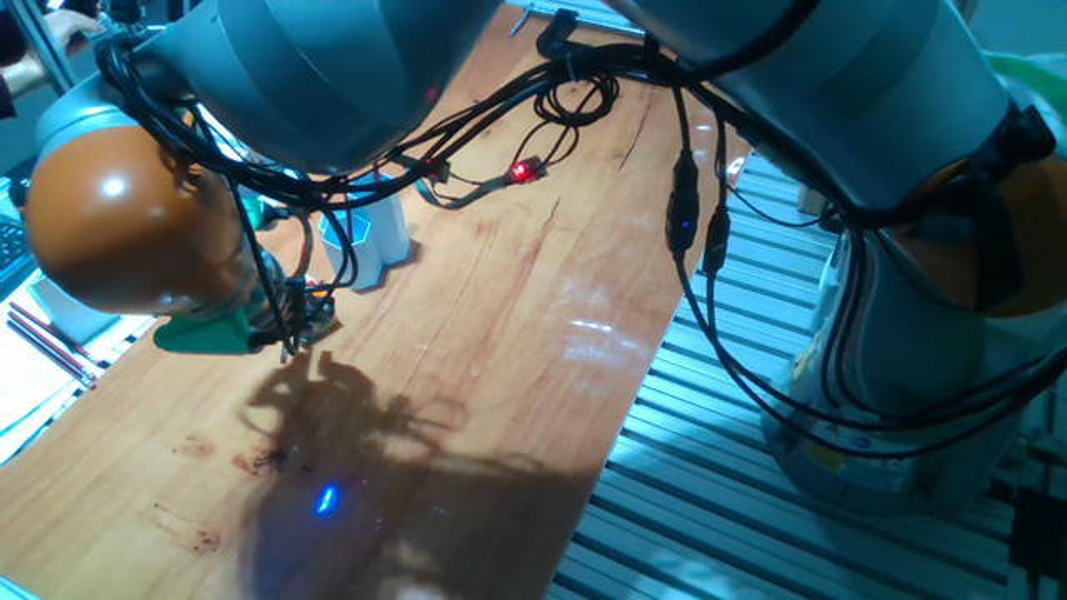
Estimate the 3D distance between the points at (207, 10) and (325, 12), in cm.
8.5
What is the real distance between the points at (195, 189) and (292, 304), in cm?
27.2
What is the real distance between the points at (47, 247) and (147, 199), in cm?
6.6
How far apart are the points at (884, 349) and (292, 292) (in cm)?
56.0
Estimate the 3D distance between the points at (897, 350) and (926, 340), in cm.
2.4
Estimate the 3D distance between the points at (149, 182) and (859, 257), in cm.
56.1
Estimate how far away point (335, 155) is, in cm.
46.3
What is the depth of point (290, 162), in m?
0.46
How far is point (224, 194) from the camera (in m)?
0.55
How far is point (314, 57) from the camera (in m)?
0.41
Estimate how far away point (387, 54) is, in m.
0.42
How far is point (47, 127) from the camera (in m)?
0.53
